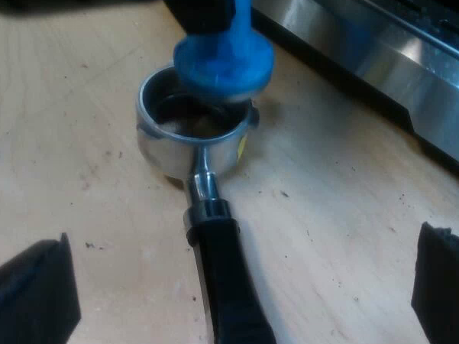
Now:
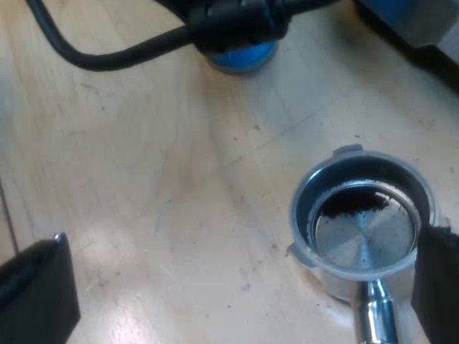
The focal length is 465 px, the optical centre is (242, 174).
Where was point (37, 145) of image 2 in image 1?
out of view
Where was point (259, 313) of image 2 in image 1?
[99, 204]
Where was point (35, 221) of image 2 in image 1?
out of view
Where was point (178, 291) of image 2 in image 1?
[22, 202]
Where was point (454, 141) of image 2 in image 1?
hidden
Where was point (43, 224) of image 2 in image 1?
out of view
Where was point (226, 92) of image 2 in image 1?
[53, 41]
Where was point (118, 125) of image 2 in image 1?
out of view
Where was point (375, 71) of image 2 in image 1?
hidden
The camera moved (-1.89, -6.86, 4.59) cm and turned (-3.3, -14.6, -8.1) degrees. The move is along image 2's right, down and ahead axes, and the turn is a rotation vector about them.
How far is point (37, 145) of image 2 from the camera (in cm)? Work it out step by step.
Same point in image 1: out of view, so can't triangulate
Depth ≈ 28.7 cm
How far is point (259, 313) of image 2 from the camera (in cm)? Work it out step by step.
Same point in image 1: (99, 204)
Lens distortion: small
Corrected for the turn = (99, 204) rotated by (3.3, 14.6, 8.1) degrees = (221, 165)
Shift in y = 165 - 313 = -148 px
Pixels from centre = 165 - 174 = -9 px
Depth = (focal length × move down - pixels from centre × move ahead) / shift = (465 × (-6.86) - (-9) × 4.59) / (-148) = (-3189.9 - (-41.31)) / (-148) = -3148.59 / (-148) = 21.3 cm
